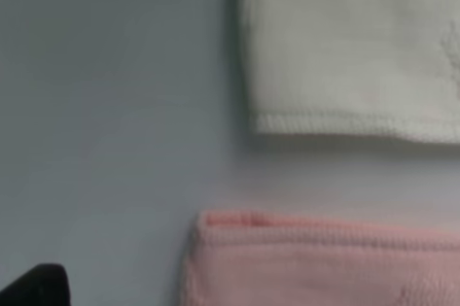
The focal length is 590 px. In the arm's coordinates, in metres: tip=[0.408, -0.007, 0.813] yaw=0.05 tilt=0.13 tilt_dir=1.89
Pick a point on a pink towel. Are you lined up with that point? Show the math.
Pink towel: at (279, 288)
Where the gripper would land: (288, 156)
Offset right in the picture ~ -0.002 m
Offset up in the picture ~ -0.044 m
Picture right, in the arm's axes = (cos(yaw), sin(yaw)) = (cos(0.05), sin(0.05)) = (0.999, 0.050)
Picture up, in the arm's axes = (-sin(yaw), cos(yaw)) = (-0.050, 0.999)
Move = offset right * picture right + offset up * picture up = -0.002 * (0.999, 0.050) + (-0.044) * (-0.050, 0.999) = (0.000, -0.044) m
Goal = tip + move = (0.408, -0.007) + (0.000, -0.044) = (0.408, -0.051) m
Length of the move = sqrt(0.000**2 + (-0.044)**2) = 0.044 m
Lined up (within 0.02 m)? 0.044 >= 0.02, so no
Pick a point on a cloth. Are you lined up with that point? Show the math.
Cloth: at (421, 17)
Where the gripper would land: (288, 156)
Offset right in the picture ~ 0.040 m
Offset up in the picture ~ 0.045 m
Picture right, in the arm's axes = (cos(yaw), sin(yaw)) = (cos(0.05), sin(0.05)) = (0.999, 0.050)
Picture up, in the arm's axes = (-sin(yaw), cos(yaw)) = (-0.050, 0.999)
Move = offset right * picture right + offset up * picture up = 0.040 * (0.999, 0.050) + 0.045 * (-0.050, 0.999) = (0.038, 0.047) m
Goal = tip + move = (0.408, -0.007) + (0.038, 0.047) = (0.446, 0.040) m
Length of the move = sqrt(0.038**2 + 0.047**2) = 0.060 m
Lined up (within 0.02 m)? 0.060 >= 0.02, so no
